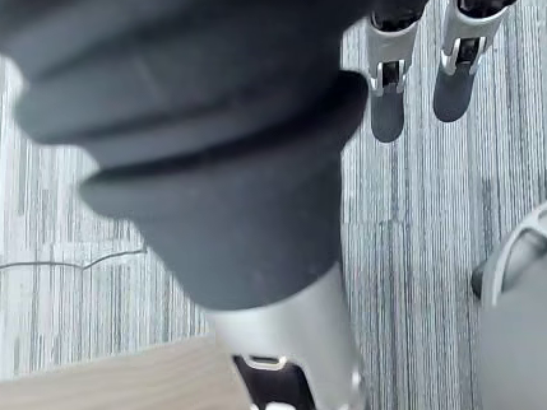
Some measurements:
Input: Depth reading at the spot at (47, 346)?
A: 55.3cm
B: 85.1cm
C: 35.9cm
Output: B
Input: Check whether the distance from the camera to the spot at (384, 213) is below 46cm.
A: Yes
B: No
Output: B
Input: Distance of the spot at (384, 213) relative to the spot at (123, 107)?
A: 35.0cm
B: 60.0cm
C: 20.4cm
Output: B
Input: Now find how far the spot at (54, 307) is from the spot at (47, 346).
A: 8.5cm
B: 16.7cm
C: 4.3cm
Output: A
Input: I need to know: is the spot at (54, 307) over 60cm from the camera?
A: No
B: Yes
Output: B
